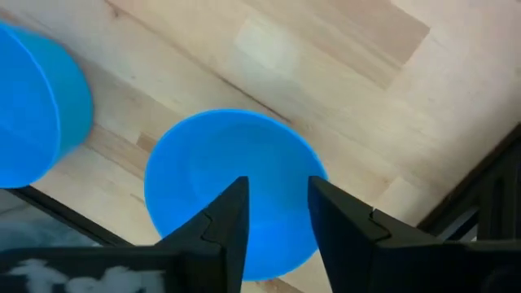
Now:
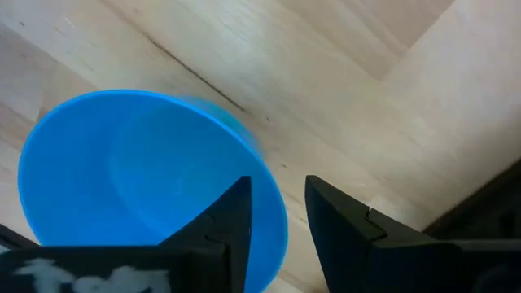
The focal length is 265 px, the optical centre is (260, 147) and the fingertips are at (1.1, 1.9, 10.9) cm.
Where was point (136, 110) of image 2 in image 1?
[212, 128]
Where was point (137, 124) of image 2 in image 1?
[212, 138]
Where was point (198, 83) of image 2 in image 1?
[254, 104]
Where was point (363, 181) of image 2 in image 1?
[385, 167]
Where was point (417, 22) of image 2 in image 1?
[406, 46]
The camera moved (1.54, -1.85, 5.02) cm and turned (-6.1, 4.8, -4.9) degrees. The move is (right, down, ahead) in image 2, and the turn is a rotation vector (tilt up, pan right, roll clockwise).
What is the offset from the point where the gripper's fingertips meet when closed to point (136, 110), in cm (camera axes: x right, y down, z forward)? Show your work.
In image 1: (212, 128)
Lens distortion: small
With the camera's turn undone = (212, 128) rotated by (6.1, -4.8, 4.9) degrees = (191, 94)
Disparity in x = 191 - 136 = 55 px
Pixels from centre = 191 - 260 = -69 px
Depth = (focal length * move right - pixels from centre * move ahead) / disparity = (265 * 1.54 - (-69) * 5.02) / 55 = (408.1 - (-346.38)) / 55 = 754.48 / 55 = 13.7 cm
Right of the camera = (x - centre x) * depth / focal length = (136 - 260) * 13.7 / 265 = -6.4 cm
Down from the camera = (y - centre y) * depth / focal length = (110 - 147) * 13.7 / 265 = -1.9 cm
From the fingertips = (right, down, depth) - fingertips = (-6.4, -1.9, 13.7) - (1.1, 1.9, 10.9) = (-7.5, -3.8, 2.8) cm
Between the fingers? no
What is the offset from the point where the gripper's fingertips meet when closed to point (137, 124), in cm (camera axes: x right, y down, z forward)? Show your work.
In image 1: (212, 138)
Lens distortion: small
With the camera's turn undone = (212, 138) rotated by (6.1, -4.8, 4.9) degrees = (190, 104)
Disparity in x = 190 - 137 = 53 px
Pixels from centre = 190 - 260 = -70 px
Depth = (focal length * move right - pixels from centre * move ahead) / disparity = (265 * 1.54 - (-70) * 5.02) / 53 = (408.1 - (-351.4)) / 53 = 759.5 / 53 = 14.3 cm
Right of the camera = (x - centre x) * depth / focal length = (137 - 260) * 14.3 / 265 = -6.6 cm
Down from the camera = (y - centre y) * depth / focal length = (124 - 147) * 14.3 / 265 = -1.2 cm
From the fingertips = (right, down, depth) - fingertips = (-6.6, -1.2, 14.3) - (1.1, 1.9, 10.9) = (-7.7, -3.1, 3.4) cm
Between the fingers? no
